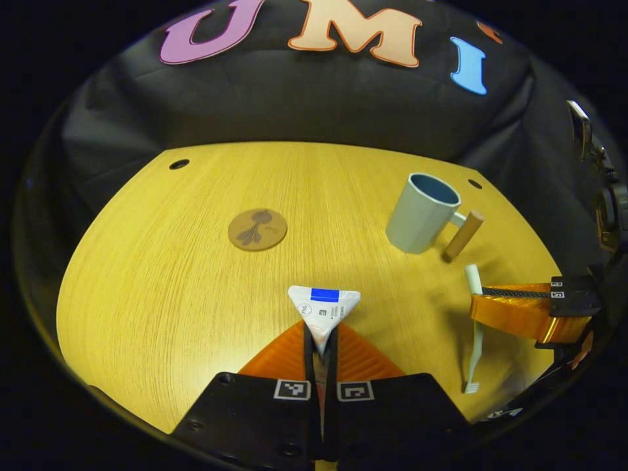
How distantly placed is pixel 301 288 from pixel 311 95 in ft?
1.711

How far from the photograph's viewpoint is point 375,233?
28.2 cm

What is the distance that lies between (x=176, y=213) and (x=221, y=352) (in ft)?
0.821

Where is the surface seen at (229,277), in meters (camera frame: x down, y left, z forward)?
(0.052, 0.095, 0.218)

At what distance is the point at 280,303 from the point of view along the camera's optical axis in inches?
7.92

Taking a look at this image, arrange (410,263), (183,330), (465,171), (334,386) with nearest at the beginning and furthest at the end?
(334,386)
(183,330)
(410,263)
(465,171)

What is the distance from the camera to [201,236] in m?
0.257

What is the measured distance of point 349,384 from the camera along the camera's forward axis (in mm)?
64

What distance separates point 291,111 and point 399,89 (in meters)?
0.304

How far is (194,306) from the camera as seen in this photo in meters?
0.186

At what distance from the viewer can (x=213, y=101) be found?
14.94 inches

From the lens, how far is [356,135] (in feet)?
1.746

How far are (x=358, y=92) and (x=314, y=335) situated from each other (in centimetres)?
58.7

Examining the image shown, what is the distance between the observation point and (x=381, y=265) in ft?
0.799

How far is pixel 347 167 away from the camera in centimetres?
42.6

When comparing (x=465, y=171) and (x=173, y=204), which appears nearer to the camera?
(x=173, y=204)

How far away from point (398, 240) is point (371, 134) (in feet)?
1.442

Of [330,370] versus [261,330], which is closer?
[330,370]

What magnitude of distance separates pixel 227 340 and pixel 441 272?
27.6cm

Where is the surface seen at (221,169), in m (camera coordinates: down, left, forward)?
(-0.159, 0.197, 0.393)

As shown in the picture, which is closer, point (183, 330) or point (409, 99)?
point (183, 330)

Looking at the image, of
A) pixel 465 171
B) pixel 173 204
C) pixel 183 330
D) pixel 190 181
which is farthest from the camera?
pixel 465 171

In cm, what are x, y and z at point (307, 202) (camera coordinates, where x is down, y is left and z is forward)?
(-5.8, 1.1, 32.3)
